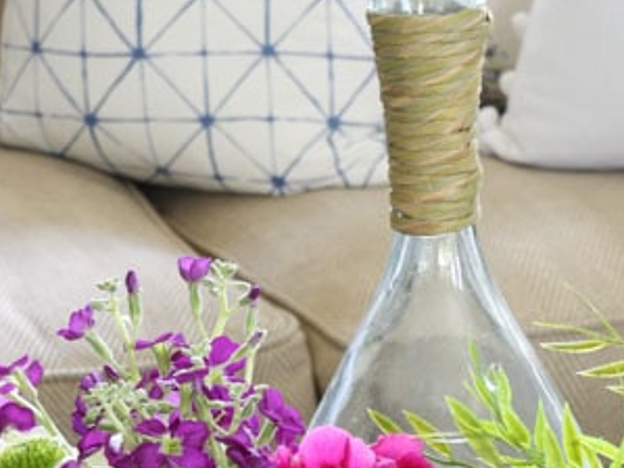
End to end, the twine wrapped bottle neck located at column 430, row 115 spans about 0.084 metres.
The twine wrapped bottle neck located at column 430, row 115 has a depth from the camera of 1.105 metres.
